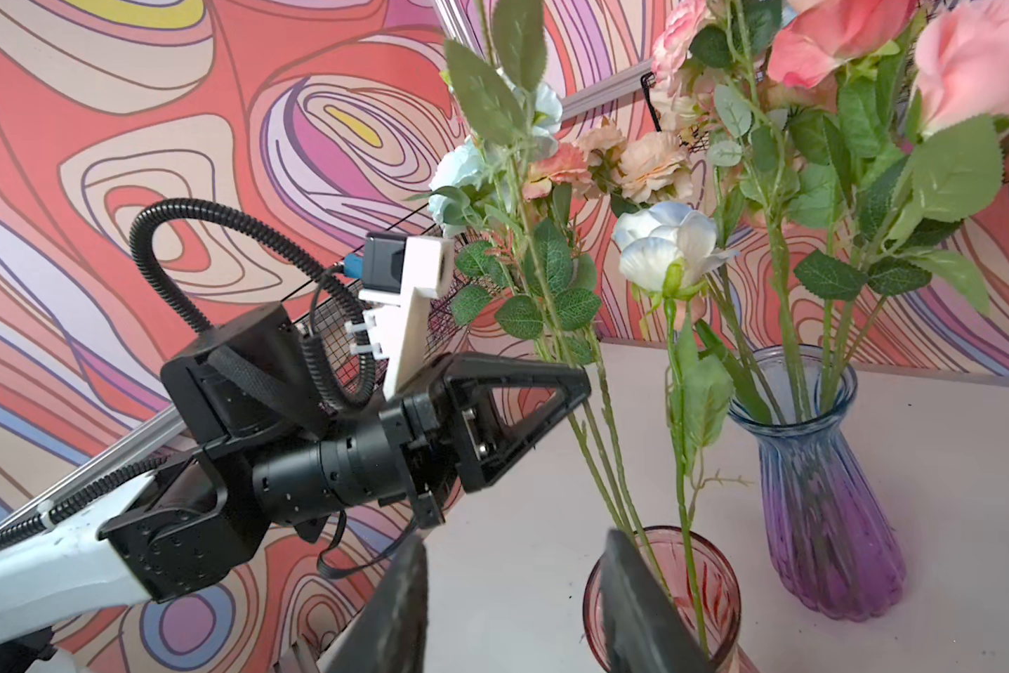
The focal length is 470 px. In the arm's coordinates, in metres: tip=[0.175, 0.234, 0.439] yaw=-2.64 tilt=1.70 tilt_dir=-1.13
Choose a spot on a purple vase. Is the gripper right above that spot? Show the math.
Purple vase: pixel (823, 524)
Where the gripper would land: below the picture
Gap right in the picture ≈ 0.146 m
Gap up in the picture ≈ 0.236 m
Picture right, in the arm's axes = (cos(yaw), sin(yaw)) = (cos(-2.64), sin(-2.64)) = (-0.877, -0.481)
Picture up, in the arm's axes = (-sin(yaw), cos(yaw)) = (0.481, -0.877)
Move = gap right × picture right + gap up × picture up = 0.146 × (-0.877, -0.481) + 0.236 × (0.481, -0.877) = (-0.015, -0.277) m
Target = tip + move = (0.175, 0.234) + (-0.015, -0.277) = (0.160, -0.043) m
Length of the move = √((-0.015)² + (-0.277)²) = 0.277 m
Lined up (within 0.02 m)? 0.277 ≥ 0.02, so no
